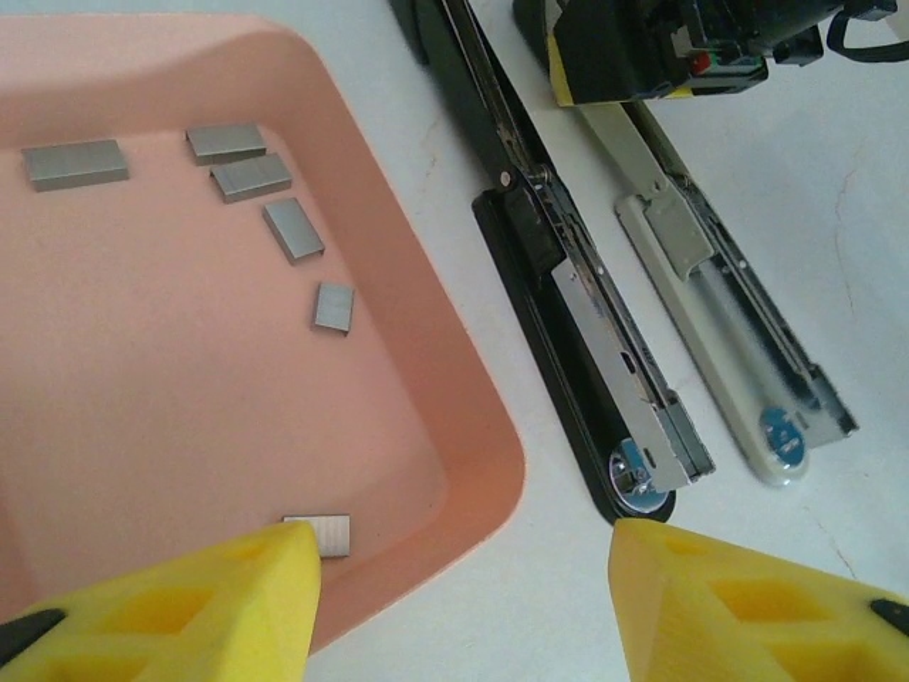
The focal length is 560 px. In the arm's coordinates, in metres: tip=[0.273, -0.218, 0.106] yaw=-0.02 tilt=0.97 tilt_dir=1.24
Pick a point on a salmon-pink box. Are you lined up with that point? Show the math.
Salmon-pink box: pixel (476, 469)
Going straight down, the gripper lands at: (348, 576)
Gap right in the image ≈ 0.032 m
Gap up in the image ≈ 0.030 m
Image right, in the arm's axes = (cos(yaw), sin(yaw)) = (cos(-0.02), sin(-0.02)) = (1.000, -0.020)
Image up, in the arm's axes = (-sin(yaw), cos(yaw)) = (0.020, 1.000)
Move = gap right × image right + gap up × image up = 0.032 × (1.000, -0.020) + 0.030 × (0.020, 1.000) = (0.033, 0.029) m
New position = tip + move = (0.273, -0.218) + (0.033, 0.029) = (0.306, -0.189) m
Distance to move = √(0.033² + 0.029²) = 0.044 m
Lined up (within 0.02 m)? 0.044 ≥ 0.02, so no
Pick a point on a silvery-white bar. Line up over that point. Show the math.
Silvery-white bar: pixel (710, 313)
Going straight down, the gripper lands at: (348, 576)
Gap right in the image ≈ 0.151 m
Gap up in the image ≈ 0.109 m
Image right, in the arm's axes = (cos(yaw), sin(yaw)) = (cos(-0.02), sin(-0.02)) = (1.000, -0.020)
Image up, in the arm's axes = (-sin(yaw), cos(yaw)) = (0.020, 1.000)
Move = gap right × image right + gap up × image up = 0.151 × (1.000, -0.020) + 0.109 × (0.020, 1.000) = (0.153, 0.106) m
New position = tip + move = (0.273, -0.218) + (0.153, 0.106) = (0.426, -0.112) m
Distance to move = √(0.153² + 0.106²) = 0.186 m
Lined up to begin with (within 0.02 m)? 0.186 ≥ 0.02, so no
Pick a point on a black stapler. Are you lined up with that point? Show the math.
Black stapler: pixel (568, 306)
Going straight down, the gripper lands at: (348, 576)
Gap right in the image ≈ 0.075 m
Gap up in the image ≈ 0.097 m
Image right, in the arm's axes = (cos(yaw), sin(yaw)) = (cos(-0.02), sin(-0.02)) = (1.000, -0.020)
Image up, in the arm's axes = (-sin(yaw), cos(yaw)) = (0.020, 1.000)
Move = gap right × image right + gap up × image up = 0.075 × (1.000, -0.020) + 0.097 × (0.020, 1.000) = (0.077, 0.096) m
New position = tip + move = (0.273, -0.218) + (0.077, 0.096) = (0.350, -0.122) m
Distance to move = √(0.077² + 0.096²) = 0.123 m
Lined up (within 0.02 m)? 0.123 ≥ 0.02, so no
